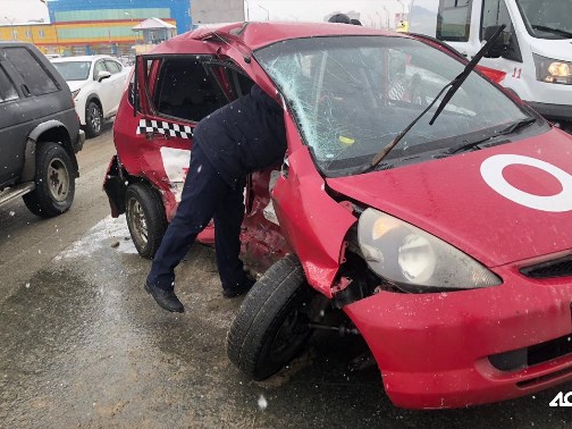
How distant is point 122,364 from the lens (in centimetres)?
289

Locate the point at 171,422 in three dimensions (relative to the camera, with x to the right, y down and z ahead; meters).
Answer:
(-0.51, 0.94, 2.42)

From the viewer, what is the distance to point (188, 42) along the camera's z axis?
3.43 m

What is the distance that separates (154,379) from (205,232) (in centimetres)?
123

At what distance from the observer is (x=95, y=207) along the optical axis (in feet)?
19.0

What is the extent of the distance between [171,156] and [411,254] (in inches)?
90.6

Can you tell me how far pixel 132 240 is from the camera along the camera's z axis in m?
4.51

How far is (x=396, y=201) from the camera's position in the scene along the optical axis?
6.82 feet

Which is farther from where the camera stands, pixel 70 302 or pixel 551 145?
pixel 70 302

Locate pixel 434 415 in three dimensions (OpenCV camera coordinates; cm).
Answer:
(65, 89, 239)

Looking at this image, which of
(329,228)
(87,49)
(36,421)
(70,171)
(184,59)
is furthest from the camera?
(87,49)

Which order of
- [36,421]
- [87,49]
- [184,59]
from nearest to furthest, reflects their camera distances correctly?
[36,421]
[184,59]
[87,49]

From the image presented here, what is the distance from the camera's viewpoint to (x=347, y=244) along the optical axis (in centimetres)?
209

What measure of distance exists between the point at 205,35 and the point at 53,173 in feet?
10.2

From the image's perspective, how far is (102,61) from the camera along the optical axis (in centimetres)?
1134

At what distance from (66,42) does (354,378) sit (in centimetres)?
5480

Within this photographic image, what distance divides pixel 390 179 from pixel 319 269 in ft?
1.57

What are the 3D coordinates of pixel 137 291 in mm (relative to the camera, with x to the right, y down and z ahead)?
(-1043, 539, 3766)

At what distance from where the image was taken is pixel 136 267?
4164 mm

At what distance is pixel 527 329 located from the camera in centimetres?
182

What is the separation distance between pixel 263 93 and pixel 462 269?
1.46 m

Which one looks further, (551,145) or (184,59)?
(184,59)

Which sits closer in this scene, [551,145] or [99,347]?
[551,145]
